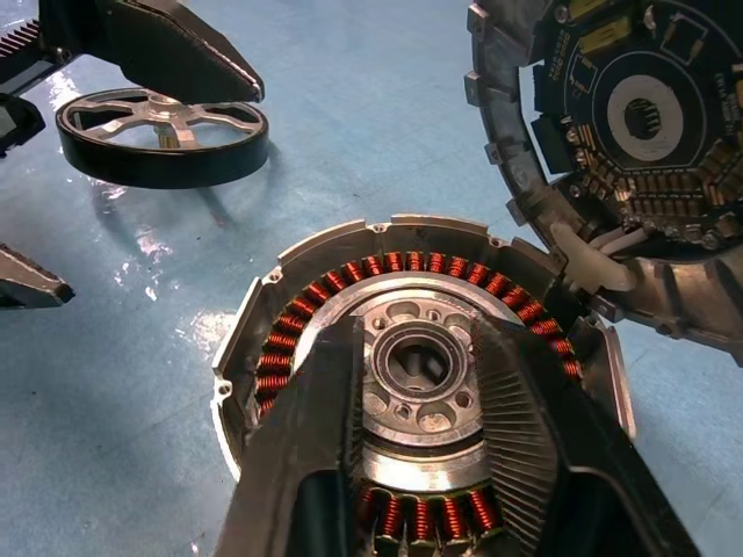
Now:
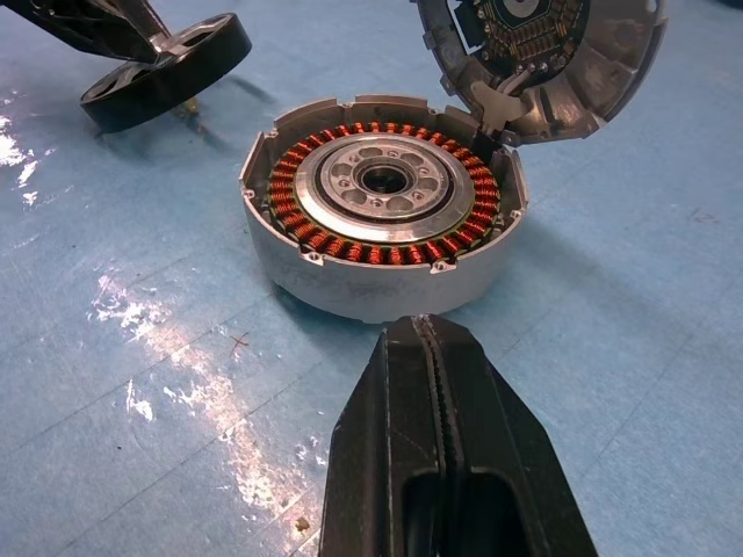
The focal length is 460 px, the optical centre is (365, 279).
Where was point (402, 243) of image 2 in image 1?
[433, 492]
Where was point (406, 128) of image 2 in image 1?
[457, 263]
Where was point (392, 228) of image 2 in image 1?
[422, 464]
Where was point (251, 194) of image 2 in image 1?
[227, 388]
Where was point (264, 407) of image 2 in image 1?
out of view
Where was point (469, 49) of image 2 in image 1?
[551, 176]
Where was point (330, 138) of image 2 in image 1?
[352, 279]
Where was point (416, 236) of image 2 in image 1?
[454, 482]
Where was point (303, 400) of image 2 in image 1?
out of view
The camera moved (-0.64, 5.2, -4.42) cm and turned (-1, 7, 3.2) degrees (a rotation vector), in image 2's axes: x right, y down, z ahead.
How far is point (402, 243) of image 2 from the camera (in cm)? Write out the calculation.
In image 1: (433, 492)
Lens distortion: small
Corrected for the turn = (433, 492) rotated by (1, -7, -3.2) degrees = (387, 477)
Disparity in y = 477 - 243 = 234 px
Pixels from centre = 477 - 279 = 198 px
Depth = (focal length × move down - pixels from centre × move ahead) / disparity = (460 × 5.2 - 198 × (-4.42)) / 234 = (2392 - (-875.16)) / 234 = 3267.16 / 234 = 14.0 cm
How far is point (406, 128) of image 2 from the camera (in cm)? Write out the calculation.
In image 1: (457, 263)
Lens distortion: small
Corrected for the turn = (457, 263) rotated by (1, -7, -3.2) degrees = (399, 252)
Disparity in y = 252 - 128 = 124 px
Pixels from centre = 252 - 279 = -27 px
Depth = (focal length × move down - pixels from centre × move ahead) / disparity = (460 × 5.2 - (-27) × (-4.42)) / 124 = (2392 - 119.34) / 124 = 2272.66 / 124 = 18.3 cm
